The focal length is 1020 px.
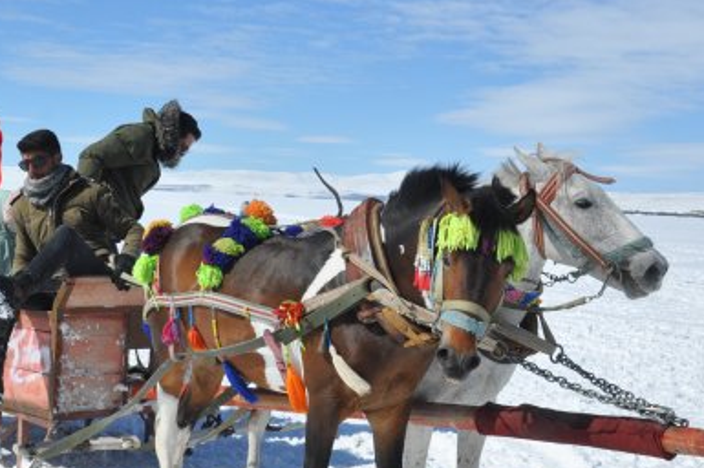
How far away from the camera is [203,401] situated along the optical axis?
6166 mm

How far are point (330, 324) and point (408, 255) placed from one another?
51cm

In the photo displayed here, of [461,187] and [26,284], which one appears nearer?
[461,187]

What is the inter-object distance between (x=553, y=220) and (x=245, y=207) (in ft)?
5.84

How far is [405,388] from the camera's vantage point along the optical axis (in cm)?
501

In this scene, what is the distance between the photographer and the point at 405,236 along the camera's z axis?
16.1 feet

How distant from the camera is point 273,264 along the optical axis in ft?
17.8

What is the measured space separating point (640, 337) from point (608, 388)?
32.8 feet

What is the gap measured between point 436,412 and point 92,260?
2911mm

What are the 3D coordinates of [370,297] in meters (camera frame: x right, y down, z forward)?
(0.08, 0.29, 4.78)

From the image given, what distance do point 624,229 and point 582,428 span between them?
1239 millimetres

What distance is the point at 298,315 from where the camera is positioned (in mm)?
4876

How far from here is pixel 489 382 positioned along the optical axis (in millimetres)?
5802

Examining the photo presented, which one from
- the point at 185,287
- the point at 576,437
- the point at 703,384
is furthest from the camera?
the point at 703,384

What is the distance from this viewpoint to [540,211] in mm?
5546

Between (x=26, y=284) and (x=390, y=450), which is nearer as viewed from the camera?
(x=390, y=450)

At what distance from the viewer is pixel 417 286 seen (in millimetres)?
4649

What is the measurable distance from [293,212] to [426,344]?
174 feet

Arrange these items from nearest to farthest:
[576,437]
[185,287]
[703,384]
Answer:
[576,437] < [185,287] < [703,384]

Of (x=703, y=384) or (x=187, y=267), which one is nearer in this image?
(x=187, y=267)

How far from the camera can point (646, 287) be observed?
5457 mm

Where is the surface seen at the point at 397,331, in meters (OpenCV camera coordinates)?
(0.21, 0.45, 4.76)

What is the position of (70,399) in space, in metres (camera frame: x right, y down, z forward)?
(-1.87, 1.10, 6.65)
